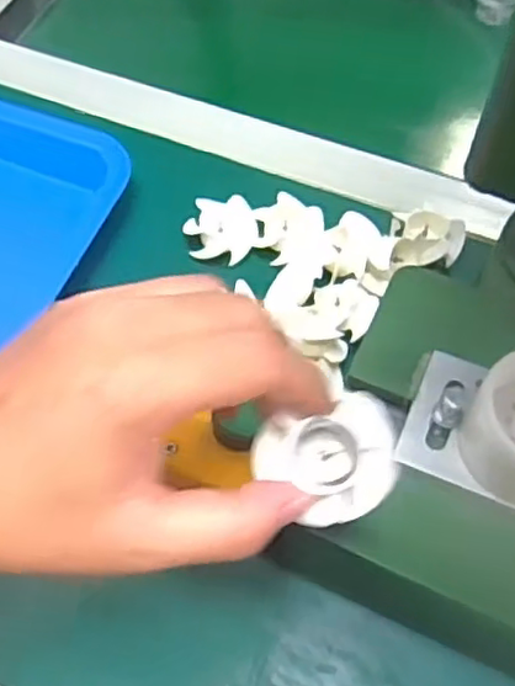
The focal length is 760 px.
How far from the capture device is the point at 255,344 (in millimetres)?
220

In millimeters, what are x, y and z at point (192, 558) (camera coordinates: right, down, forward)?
(-19, 65, 223)

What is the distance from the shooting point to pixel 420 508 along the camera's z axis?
358 mm

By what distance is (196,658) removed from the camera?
36.0 centimetres

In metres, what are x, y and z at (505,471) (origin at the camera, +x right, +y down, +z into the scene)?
(0.101, 0.053, 0.318)

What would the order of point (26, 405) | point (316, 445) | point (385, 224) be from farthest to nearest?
1. point (385, 224)
2. point (316, 445)
3. point (26, 405)

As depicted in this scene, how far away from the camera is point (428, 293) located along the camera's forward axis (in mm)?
394

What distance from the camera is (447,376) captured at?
0.355 m

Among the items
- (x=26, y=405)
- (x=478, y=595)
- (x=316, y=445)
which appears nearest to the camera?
(x=26, y=405)

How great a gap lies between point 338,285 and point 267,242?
0.055 meters

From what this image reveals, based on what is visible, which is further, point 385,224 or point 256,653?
point 385,224

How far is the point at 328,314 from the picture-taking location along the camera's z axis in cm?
42.8

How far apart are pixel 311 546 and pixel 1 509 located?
212 millimetres

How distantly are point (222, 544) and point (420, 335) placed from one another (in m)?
0.188

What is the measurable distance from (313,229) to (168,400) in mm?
278

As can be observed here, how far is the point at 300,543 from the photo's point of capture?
0.383m

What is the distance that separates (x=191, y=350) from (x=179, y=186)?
0.966ft

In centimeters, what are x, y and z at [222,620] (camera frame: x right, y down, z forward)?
(-1.7, 13.7, 36.7)

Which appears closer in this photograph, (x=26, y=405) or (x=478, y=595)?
(x=26, y=405)

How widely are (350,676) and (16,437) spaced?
0.227 m

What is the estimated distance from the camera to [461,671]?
360mm

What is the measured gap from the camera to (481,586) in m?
0.340
